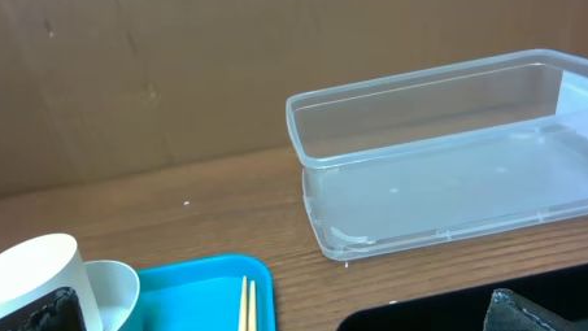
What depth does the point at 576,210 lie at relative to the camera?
385mm

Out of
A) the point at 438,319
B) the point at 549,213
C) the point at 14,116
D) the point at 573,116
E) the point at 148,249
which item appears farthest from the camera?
the point at 14,116

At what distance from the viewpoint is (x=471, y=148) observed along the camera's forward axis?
0.344 m

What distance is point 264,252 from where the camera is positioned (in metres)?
0.419

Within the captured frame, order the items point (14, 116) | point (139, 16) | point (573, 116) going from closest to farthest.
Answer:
point (573, 116)
point (139, 16)
point (14, 116)

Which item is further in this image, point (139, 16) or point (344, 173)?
point (139, 16)

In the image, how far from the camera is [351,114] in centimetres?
50.4

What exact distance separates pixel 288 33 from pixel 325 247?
0.309 meters

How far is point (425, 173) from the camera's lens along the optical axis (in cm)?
35.4

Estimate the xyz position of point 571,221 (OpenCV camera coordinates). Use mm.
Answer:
(248, 50, 381)

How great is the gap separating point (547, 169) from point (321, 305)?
22.8 centimetres

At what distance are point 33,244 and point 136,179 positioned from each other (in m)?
0.304

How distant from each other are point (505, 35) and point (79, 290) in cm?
60.4

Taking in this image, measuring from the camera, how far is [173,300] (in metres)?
0.375

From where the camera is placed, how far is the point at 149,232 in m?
0.488

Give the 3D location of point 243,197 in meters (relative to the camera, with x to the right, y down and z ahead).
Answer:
(-0.063, 0.040, 0.523)

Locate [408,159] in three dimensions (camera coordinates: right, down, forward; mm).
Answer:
(91, -5, 340)

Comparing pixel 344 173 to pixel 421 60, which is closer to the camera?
pixel 344 173

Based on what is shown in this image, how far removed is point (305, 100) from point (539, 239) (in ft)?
0.883

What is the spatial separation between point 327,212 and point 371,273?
2.56 inches

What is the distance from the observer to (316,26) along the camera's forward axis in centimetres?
56.6

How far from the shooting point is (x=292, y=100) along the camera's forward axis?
48.4 centimetres

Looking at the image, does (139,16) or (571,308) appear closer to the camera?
(571,308)
